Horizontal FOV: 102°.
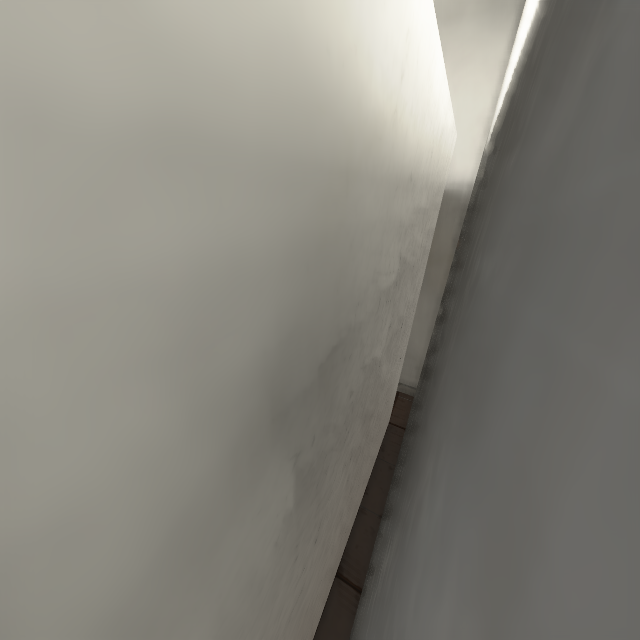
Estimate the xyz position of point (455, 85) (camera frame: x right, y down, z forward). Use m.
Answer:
(0.753, -1.303, 1.419)

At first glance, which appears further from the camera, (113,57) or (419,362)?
(419,362)

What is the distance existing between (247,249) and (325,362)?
0.709 ft

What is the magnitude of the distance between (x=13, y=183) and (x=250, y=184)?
9.9 cm

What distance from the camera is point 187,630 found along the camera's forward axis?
207 millimetres

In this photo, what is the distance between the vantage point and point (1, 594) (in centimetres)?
9.3

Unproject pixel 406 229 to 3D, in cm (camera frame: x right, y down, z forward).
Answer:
(21.5, -22.5, 63.4)

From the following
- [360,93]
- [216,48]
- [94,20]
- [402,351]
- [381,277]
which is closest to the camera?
[94,20]

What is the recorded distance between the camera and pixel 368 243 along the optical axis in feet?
1.26

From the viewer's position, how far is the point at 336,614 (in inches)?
43.36

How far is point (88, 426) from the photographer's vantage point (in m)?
0.10

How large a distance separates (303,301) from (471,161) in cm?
181.3

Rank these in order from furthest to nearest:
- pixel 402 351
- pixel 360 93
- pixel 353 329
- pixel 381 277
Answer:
pixel 402 351, pixel 381 277, pixel 353 329, pixel 360 93

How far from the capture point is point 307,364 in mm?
291

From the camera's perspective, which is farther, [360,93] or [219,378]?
[360,93]

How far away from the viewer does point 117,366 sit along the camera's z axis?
109 millimetres

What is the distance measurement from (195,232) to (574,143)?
5.31 inches

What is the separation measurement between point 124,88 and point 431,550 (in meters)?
0.17

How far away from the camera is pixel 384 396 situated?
1.19 meters

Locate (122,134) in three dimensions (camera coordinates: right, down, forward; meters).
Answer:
(-0.071, -0.066, 0.091)

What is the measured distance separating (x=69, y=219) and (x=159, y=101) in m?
0.06

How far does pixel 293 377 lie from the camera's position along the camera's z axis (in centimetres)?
26.7

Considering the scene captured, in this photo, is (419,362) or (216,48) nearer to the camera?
(216,48)
